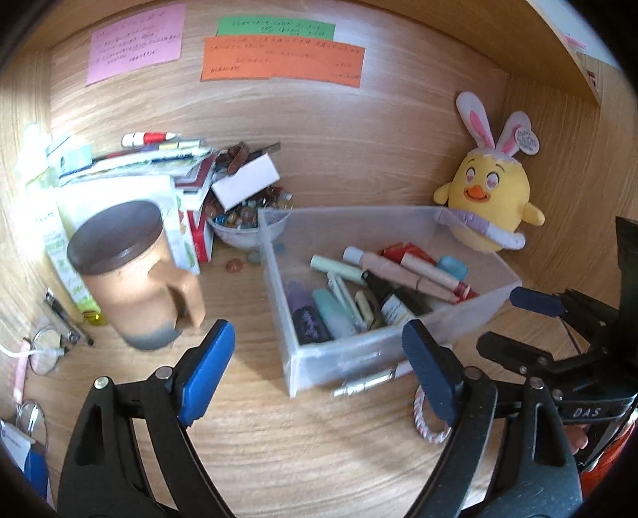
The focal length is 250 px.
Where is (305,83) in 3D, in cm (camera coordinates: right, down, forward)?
(-1.7, -22.7, 25.9)

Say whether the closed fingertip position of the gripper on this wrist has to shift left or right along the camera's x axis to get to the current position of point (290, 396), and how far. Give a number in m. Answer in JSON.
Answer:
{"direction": "left", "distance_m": 0.022}

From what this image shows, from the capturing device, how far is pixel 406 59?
25.5cm

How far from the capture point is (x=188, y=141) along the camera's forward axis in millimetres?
235

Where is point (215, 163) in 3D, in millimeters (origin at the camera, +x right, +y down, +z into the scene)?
(-129, -118, 270)

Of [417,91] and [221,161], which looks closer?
[221,161]

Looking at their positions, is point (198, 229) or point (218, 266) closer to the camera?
point (198, 229)

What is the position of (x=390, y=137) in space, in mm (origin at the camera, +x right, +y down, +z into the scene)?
(111, -188, 337)

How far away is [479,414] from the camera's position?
0.157 ft

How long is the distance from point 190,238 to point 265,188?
0.12 meters

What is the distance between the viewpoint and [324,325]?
0.671 feet

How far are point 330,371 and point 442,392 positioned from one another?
0.11 meters

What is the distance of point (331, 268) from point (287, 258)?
5.4 cm

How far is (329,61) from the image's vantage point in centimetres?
24.3

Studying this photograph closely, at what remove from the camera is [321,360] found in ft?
0.46

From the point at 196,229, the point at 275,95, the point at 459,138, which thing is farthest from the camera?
the point at 459,138

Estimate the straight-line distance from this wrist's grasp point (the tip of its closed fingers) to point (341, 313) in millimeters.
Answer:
90

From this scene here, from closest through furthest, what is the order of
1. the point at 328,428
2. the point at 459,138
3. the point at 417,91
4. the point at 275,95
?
the point at 328,428 → the point at 275,95 → the point at 417,91 → the point at 459,138

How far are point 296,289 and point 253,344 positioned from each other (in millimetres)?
69

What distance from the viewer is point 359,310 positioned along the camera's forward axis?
0.740ft

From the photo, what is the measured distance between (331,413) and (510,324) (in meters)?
0.27

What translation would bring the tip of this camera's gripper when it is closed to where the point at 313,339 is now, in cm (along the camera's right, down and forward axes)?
(-0.4, 3.0, 5.7)

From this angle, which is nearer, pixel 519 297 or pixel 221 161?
pixel 519 297

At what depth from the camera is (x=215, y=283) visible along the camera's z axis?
0.26 m

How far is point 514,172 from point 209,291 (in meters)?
0.47

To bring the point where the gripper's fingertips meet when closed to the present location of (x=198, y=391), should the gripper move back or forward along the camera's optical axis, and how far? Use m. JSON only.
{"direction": "back", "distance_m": 0.062}

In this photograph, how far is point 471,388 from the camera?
0.06 m
